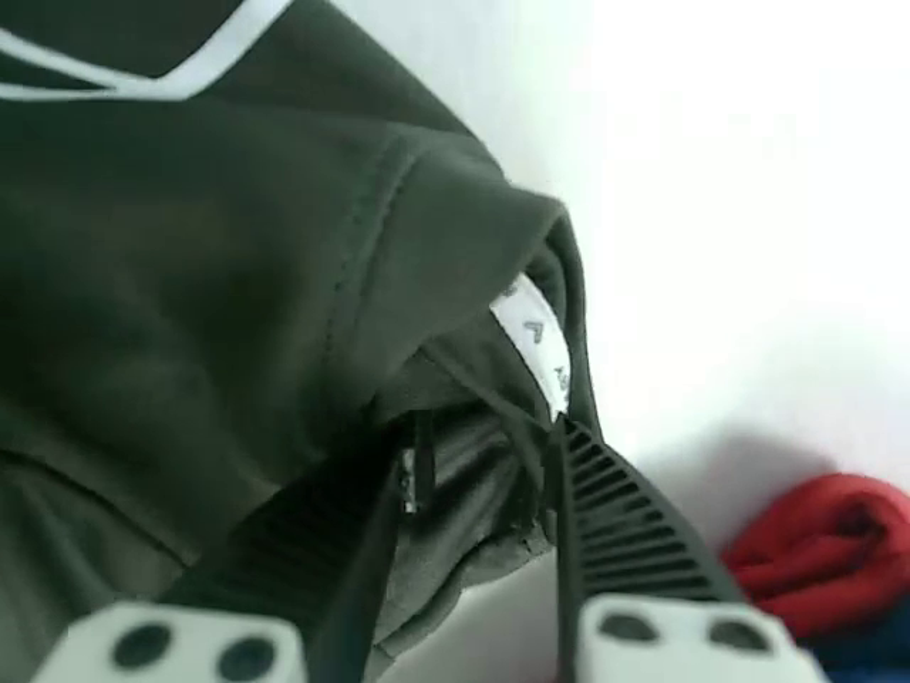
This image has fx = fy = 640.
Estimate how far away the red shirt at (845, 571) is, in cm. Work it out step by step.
Actual size ≈ 3.2 cm
Opposite edges: (789, 491), (876, 615)
Size in pixels = √((876 − 789)² + (615 − 491)²) = 151 px
Depth = focal length × actual size / size in pixels = 640 × 3.2 / 151 = 13.6 cm
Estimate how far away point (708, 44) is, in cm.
11.9
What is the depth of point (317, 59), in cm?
11.4
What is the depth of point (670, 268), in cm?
13.3
